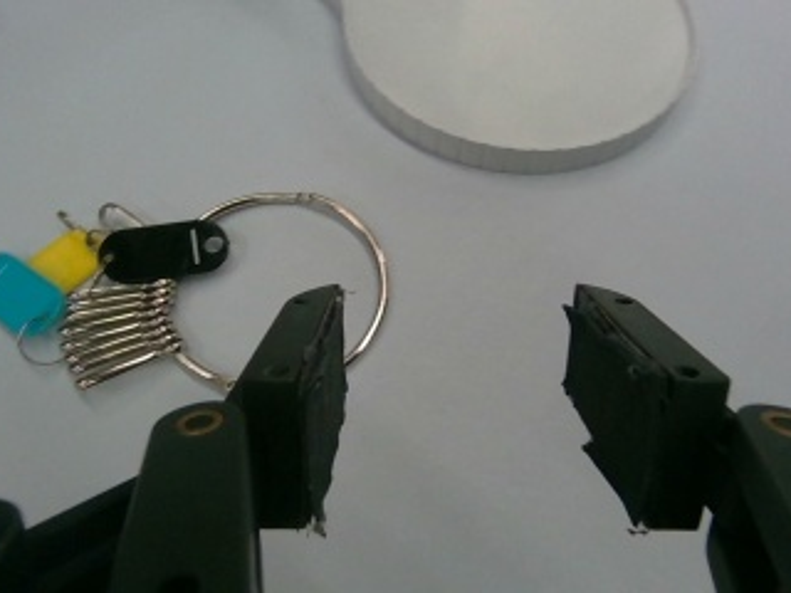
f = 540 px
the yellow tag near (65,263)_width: 2.0cm.
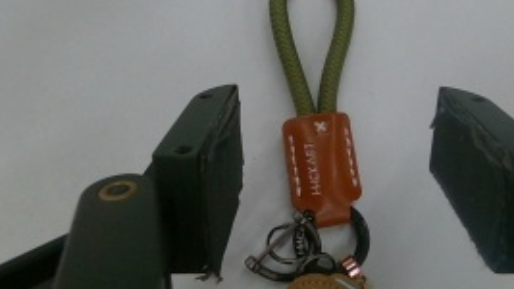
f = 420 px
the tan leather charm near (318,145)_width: 2.4cm.
